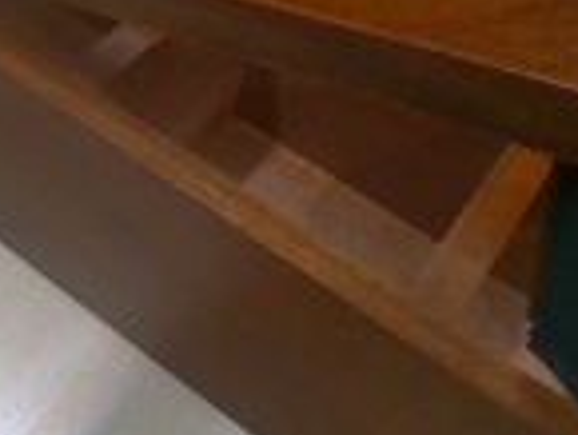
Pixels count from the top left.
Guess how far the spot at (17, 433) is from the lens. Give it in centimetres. 15.2 cm
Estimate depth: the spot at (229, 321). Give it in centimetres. 14.5 cm
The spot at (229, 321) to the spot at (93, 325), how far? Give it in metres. 0.037 m
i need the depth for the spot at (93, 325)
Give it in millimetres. 168 mm
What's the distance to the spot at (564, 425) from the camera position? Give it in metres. 0.108 m
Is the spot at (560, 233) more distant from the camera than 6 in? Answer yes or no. no
